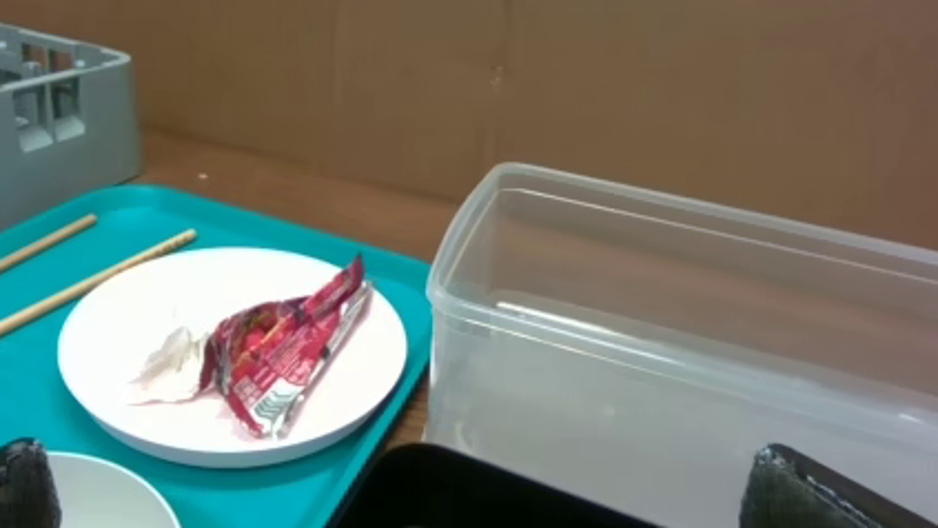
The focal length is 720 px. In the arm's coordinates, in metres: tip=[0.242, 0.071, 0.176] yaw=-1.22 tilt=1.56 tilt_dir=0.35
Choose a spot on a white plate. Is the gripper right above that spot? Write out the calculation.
White plate: pixel (202, 285)
Spot straight below the gripper: below the picture
Error right in the picture ≈ -0.105 m
Error up in the picture ≈ 0.328 m
Picture right, in the arm's axes = (cos(yaw), sin(yaw)) = (cos(-1.22), sin(-1.22)) = (0.344, -0.939)
Picture up, in the arm's axes = (-sin(yaw), cos(yaw)) = (0.939, 0.344)
Move = error right * picture right + error up * picture up = -0.105 * (0.344, -0.939) + 0.328 * (0.939, 0.344) = (0.272, 0.211) m
New position = tip + move = (0.242, 0.071) + (0.272, 0.211) = (0.514, 0.282) m
Length of the move = sqrt(0.272^2 + 0.211^2) = 0.344 m
Lined up (within 0.02 m)? 0.344 >= 0.02, so no
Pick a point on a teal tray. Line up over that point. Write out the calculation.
Teal tray: pixel (256, 511)
Spot straight below the gripper: below the picture
Error right in the picture ≈ -0.041 m
Error up in the picture ≈ 0.161 m
Picture right, in the arm's axes = (cos(yaw), sin(yaw)) = (cos(-1.22), sin(-1.22)) = (0.344, -0.939)
Picture up, in the arm's axes = (-sin(yaw), cos(yaw)) = (0.939, 0.344)
Move = error right * picture right + error up * picture up = -0.041 * (0.344, -0.939) + 0.161 * (0.939, 0.344) = (0.137, 0.094) m
New position = tip + move = (0.242, 0.071) + (0.137, 0.094) = (0.379, 0.165) m
Length of the move = sqrt(0.137^2 + 0.094^2) = 0.166 m
Lined up before the move (within 0.02 m)? 0.166 >= 0.02, so no
